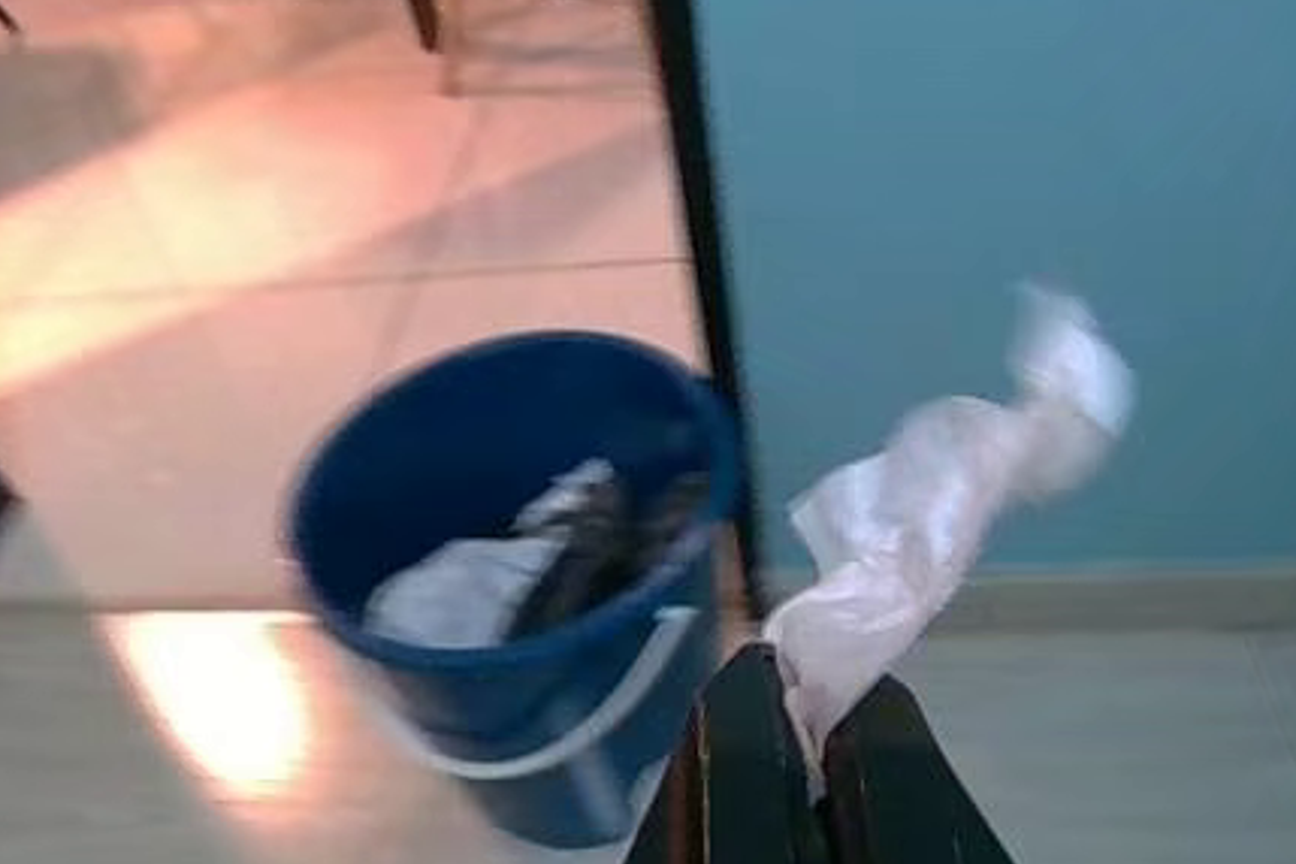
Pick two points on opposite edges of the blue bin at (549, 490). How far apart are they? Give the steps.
Actual span ≈ 30.0 cm
Edge pixels: (416, 747), (626, 342)
Apparent span = √((626 − 416)² + (747 − 342)²) = 456 px
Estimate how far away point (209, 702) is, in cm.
102.8
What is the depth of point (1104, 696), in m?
0.901
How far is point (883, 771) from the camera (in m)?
0.081
